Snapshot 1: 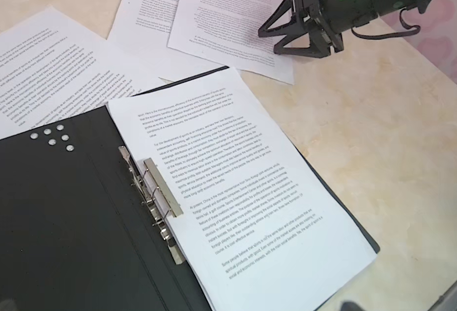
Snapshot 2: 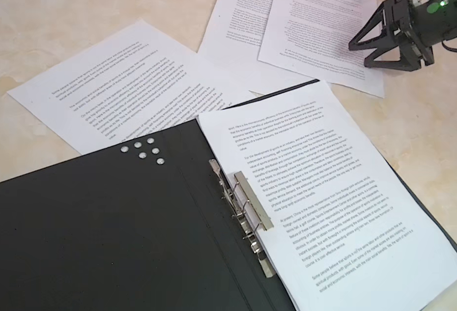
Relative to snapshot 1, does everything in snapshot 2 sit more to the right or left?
right
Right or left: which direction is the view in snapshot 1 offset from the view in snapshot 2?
right
